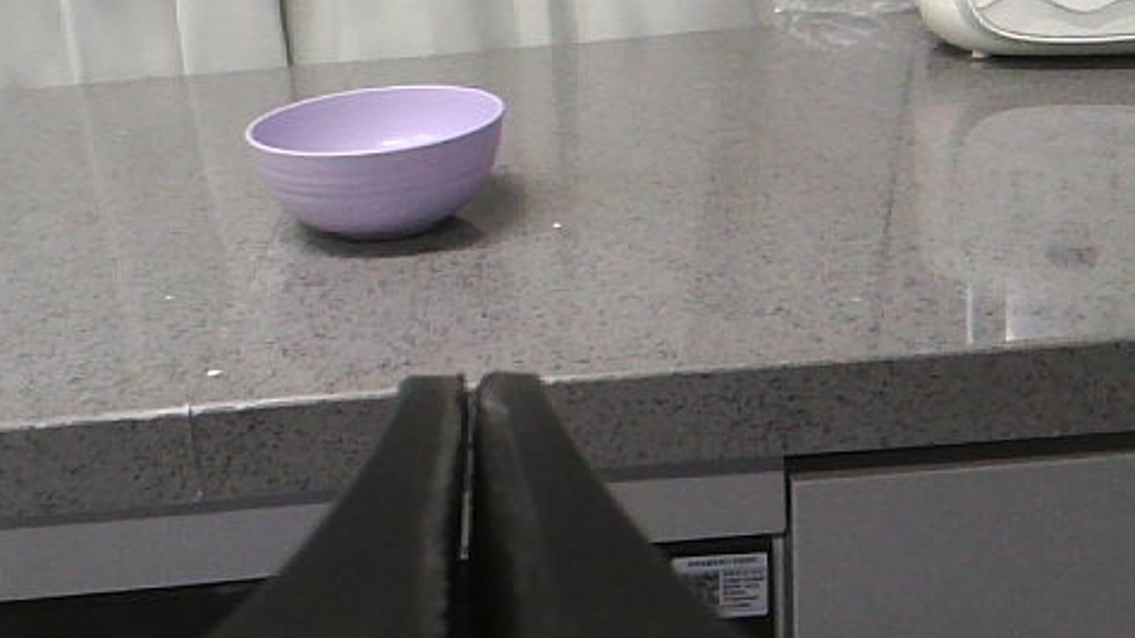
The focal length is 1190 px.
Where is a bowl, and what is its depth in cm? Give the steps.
Location: (366, 161)
Opposite edges: (256, 162), (493, 162)
Span in the image = 493 - 256 = 237 px
Real span ~ 11.5 cm
Distance from the camera = focal length * real span / span in the image = 1190 * 11.5 / 237 = 57.7 cm
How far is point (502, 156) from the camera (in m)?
0.72
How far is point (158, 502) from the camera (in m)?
0.46
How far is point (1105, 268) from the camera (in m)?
0.49
